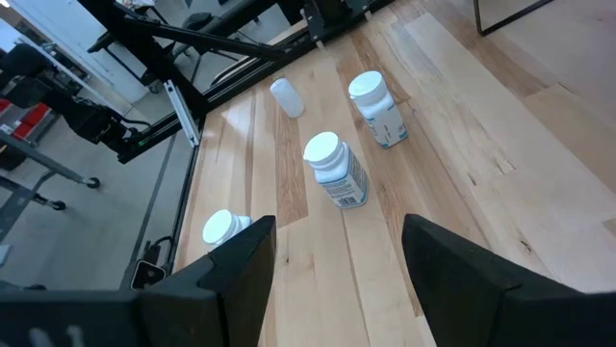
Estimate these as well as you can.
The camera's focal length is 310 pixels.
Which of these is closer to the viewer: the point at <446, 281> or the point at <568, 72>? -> The point at <446, 281>
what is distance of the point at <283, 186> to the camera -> About 44.9 centimetres
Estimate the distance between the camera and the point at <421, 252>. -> About 9.0 centimetres
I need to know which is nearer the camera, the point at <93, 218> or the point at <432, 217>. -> The point at <432, 217>
